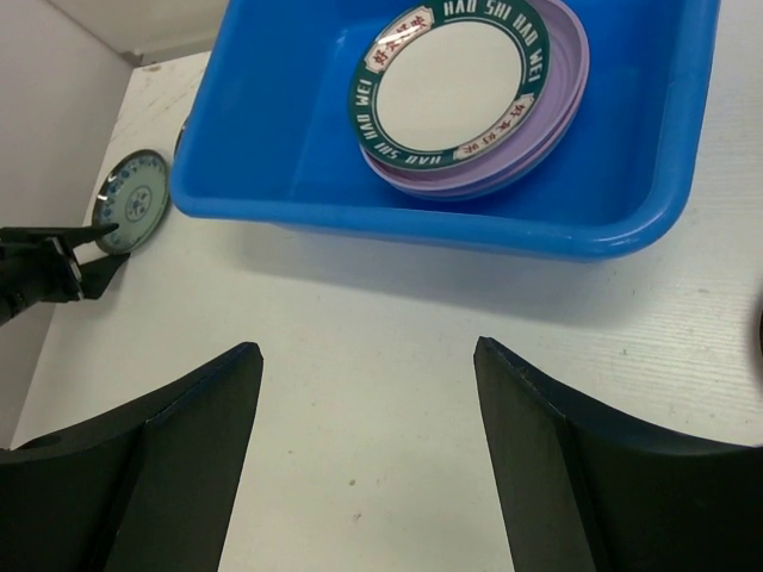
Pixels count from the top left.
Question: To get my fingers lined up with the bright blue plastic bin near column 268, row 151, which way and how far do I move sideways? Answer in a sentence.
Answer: In the left-right direction, the bright blue plastic bin near column 268, row 151 is displaced from the claw by 11.0 centimeters left.

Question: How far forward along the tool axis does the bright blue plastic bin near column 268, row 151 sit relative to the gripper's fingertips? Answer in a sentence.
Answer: Moving straight along its axis, the tool tip reaches the level of the bright blue plastic bin near column 268, row 151 after 33.2 centimeters.

